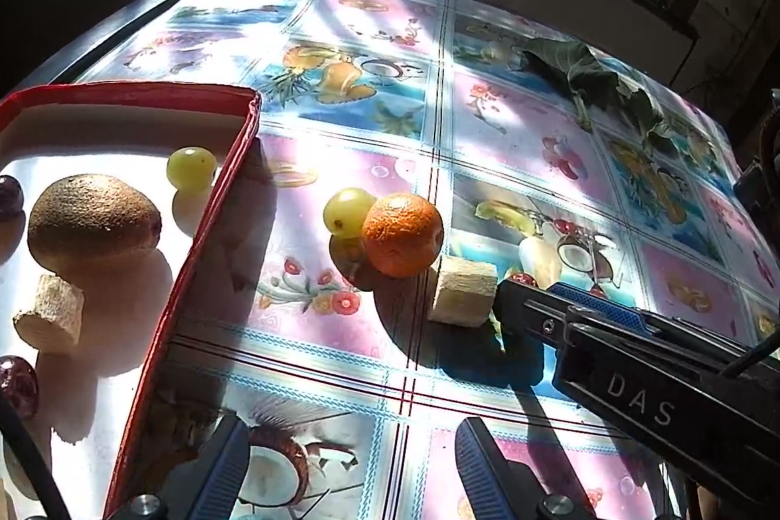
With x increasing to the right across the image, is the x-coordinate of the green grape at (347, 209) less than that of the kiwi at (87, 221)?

No.

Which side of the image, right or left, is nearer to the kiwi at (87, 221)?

Left.

